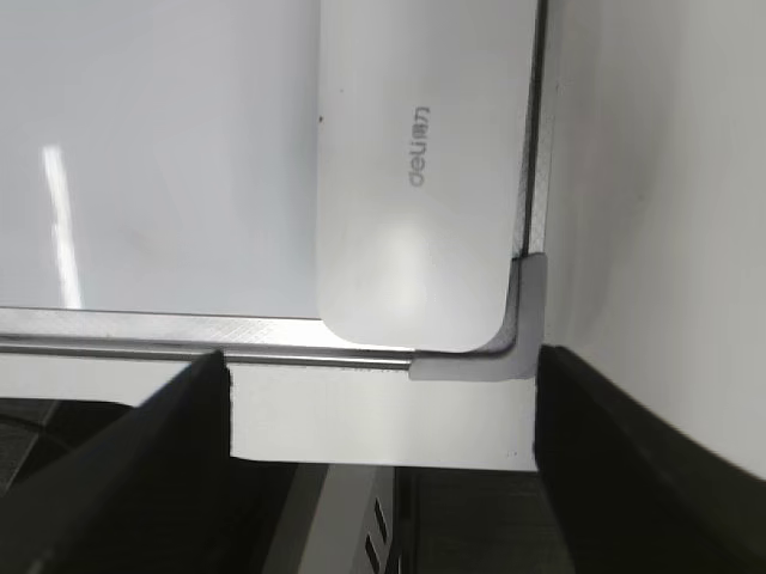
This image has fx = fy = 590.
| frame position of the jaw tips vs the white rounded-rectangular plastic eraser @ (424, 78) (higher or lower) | lower |
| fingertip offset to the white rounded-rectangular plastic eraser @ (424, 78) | 1.6 cm to the right, then 4.9 cm up, then 9.9 cm forward |
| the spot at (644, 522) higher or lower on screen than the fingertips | lower |
